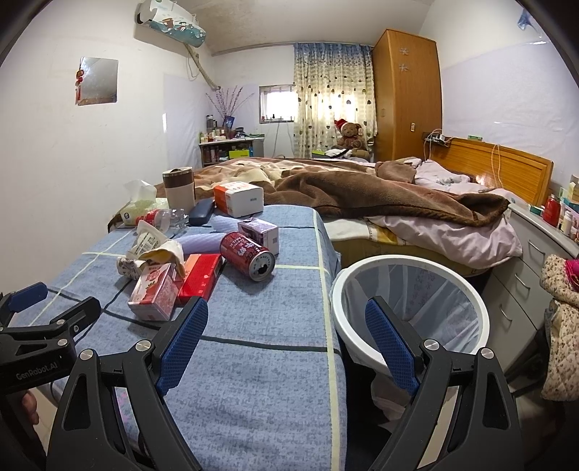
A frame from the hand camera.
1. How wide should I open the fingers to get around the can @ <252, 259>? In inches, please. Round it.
2 in
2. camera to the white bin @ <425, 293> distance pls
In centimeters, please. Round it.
34 cm
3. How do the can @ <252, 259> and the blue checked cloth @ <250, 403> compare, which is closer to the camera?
the blue checked cloth
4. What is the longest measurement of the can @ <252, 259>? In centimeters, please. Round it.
9 cm
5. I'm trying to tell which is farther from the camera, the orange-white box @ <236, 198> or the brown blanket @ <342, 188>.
the brown blanket
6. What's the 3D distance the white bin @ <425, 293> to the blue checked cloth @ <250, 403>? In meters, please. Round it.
0.34 m
